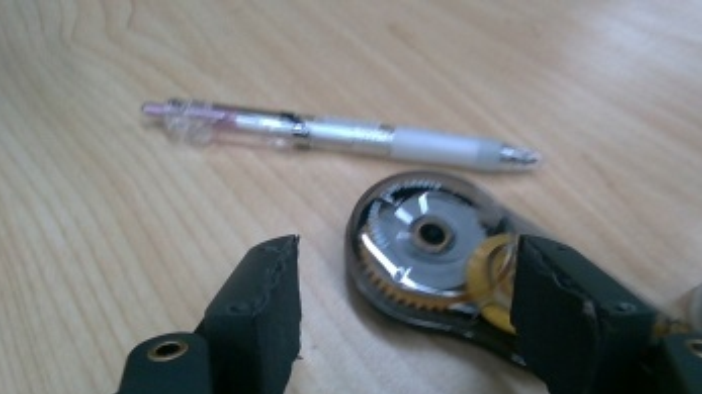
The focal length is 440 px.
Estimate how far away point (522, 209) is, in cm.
15.0
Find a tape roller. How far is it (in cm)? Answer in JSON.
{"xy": [429, 265], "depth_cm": 12.3}
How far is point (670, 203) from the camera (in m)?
0.15
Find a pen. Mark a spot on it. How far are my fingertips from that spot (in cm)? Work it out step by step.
Where the fingertips would meet: pixel (406, 267), depth ≈ 11.2 cm
Pen: pixel (338, 130), depth ≈ 15.8 cm
Forward = object depth - fingertip depth = 15.8 - 11.2 = 4.6 cm
Right of the fingertips ≈ -2.0 cm
Down from the fingertips ≈ -4.7 cm
Straight-line distance = sqrt(forward^2 + right^2 + down^2) = sqrt(4.6^2 + (-2.0)^2 + (-4.7)^2) = 6.9 cm
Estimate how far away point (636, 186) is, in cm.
15.9
